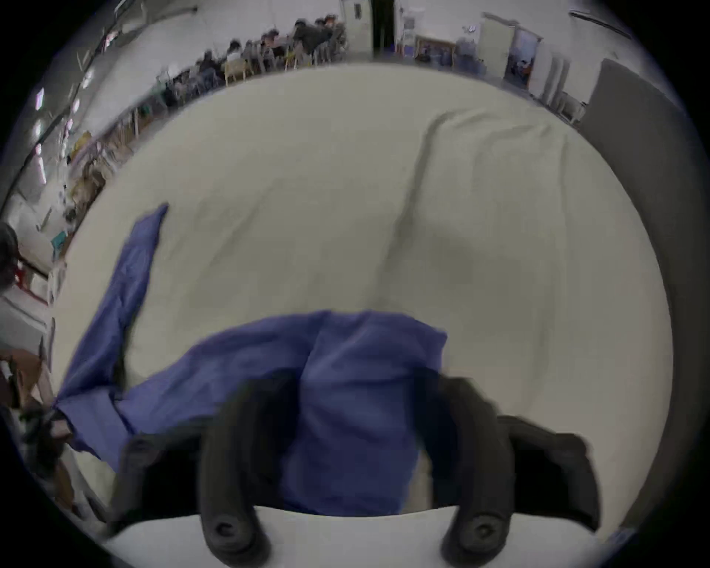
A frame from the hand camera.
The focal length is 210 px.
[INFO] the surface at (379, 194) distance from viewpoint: 16.6 cm
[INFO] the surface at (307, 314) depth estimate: 14.1 cm
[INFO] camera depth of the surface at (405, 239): 14.6 cm
